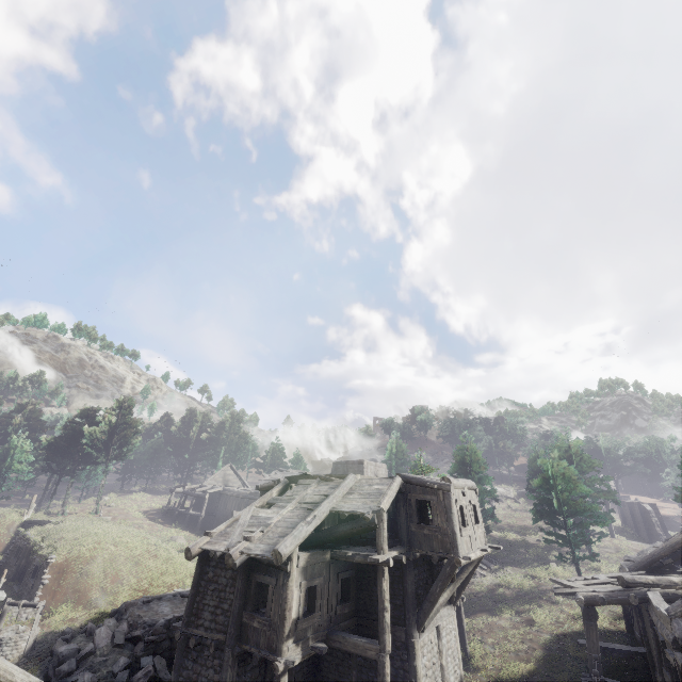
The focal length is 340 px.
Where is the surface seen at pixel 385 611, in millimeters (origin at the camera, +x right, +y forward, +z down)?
(1612, 12430, 9847)

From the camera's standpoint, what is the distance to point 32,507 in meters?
32.0

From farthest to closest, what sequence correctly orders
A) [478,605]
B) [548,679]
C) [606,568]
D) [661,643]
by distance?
[606,568], [478,605], [548,679], [661,643]

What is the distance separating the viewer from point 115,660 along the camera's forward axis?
53.2 ft

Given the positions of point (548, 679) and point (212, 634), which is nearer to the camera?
point (212, 634)

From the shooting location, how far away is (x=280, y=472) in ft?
152

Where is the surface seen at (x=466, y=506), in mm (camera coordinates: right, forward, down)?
(5938, 16172, 7859)

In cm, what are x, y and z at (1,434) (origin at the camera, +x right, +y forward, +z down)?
(-4650, 4672, 1277)

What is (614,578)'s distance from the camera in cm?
1619

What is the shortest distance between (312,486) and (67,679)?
43.0ft

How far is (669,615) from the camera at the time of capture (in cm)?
1007

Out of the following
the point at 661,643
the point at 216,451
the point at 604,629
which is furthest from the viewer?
the point at 216,451

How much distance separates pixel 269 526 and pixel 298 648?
410 cm

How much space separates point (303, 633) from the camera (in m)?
12.3

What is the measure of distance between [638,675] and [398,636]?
12.3m

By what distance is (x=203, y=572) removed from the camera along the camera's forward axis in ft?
47.1

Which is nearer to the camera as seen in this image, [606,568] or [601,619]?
[601,619]

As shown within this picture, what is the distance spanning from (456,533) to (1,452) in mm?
58004

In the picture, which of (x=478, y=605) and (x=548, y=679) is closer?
(x=548, y=679)

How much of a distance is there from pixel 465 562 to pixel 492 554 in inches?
968

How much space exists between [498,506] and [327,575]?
57.4m

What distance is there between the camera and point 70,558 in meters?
21.8

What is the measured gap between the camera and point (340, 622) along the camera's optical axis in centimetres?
1392
